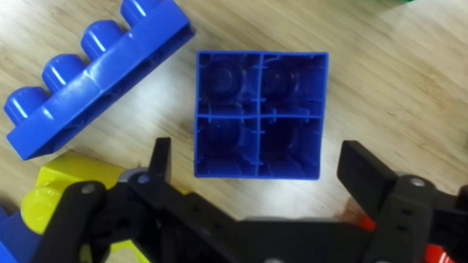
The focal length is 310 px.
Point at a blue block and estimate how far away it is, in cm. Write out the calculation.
Location: (259, 111)
Edges: (195, 113), (323, 116)
Span in pixels = sqrt((323 - 195)^2 + (116 - 113)^2) = 128 px
Real span: about 6.2 cm
Distance = focal length * real span / span in pixels = 310 * 6.2 / 128 = 15.0 cm
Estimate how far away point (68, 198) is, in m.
0.102
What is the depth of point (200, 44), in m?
0.205
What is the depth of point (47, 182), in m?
0.181
